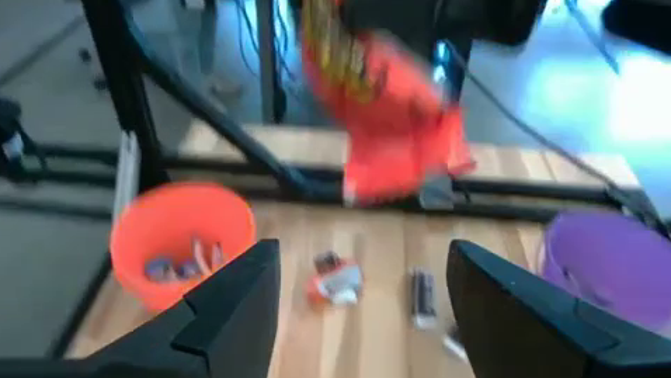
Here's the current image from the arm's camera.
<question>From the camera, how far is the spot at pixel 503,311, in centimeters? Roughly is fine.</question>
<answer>It's about 8 centimeters away.</answer>
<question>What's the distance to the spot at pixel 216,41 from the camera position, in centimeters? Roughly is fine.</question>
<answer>215 centimeters, roughly.</answer>
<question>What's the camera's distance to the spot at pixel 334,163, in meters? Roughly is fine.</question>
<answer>Its depth is about 0.75 meters.</answer>
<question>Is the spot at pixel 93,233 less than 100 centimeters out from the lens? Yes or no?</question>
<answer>No.</answer>
